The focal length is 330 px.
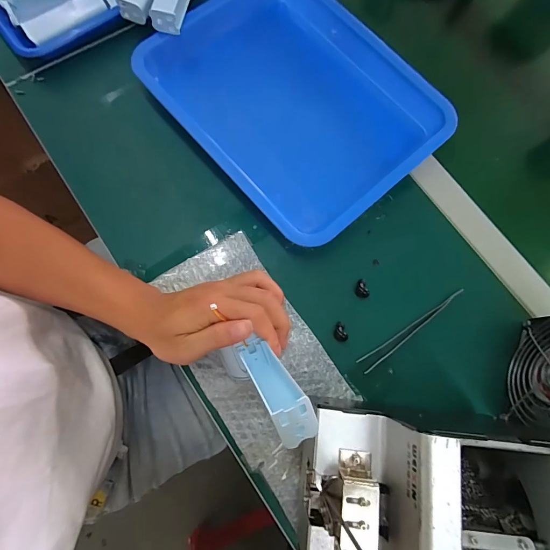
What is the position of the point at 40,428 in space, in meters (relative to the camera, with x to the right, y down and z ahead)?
(-0.200, 0.131, 0.284)

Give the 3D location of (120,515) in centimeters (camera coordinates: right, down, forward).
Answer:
(-46.8, 72.6, 100.5)

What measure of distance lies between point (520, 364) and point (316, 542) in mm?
266

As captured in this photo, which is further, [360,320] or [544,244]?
[544,244]

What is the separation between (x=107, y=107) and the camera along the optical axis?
1.390 feet

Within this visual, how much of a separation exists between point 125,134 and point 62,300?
0.219 meters

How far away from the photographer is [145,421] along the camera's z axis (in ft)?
1.505

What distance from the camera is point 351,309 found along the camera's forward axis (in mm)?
364

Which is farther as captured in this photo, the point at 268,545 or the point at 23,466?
the point at 268,545

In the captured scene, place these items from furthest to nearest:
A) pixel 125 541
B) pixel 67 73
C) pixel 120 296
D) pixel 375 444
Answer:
pixel 125 541
pixel 67 73
pixel 120 296
pixel 375 444

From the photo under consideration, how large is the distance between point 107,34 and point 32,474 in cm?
50.3

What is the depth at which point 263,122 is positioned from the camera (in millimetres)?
528

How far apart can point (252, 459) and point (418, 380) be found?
189mm

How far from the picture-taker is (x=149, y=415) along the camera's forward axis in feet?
1.564

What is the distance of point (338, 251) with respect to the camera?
378mm

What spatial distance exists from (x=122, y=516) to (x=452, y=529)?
1148 millimetres

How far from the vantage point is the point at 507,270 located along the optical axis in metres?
0.388

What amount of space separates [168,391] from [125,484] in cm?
12.7

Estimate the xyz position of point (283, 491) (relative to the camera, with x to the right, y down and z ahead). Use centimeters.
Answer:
(0.9, 20.9, 32.1)

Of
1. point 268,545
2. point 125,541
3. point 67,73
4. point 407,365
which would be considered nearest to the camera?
point 407,365

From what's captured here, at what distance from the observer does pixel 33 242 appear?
318 mm

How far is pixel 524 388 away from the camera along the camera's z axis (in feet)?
1.073

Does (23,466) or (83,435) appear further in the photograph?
(83,435)
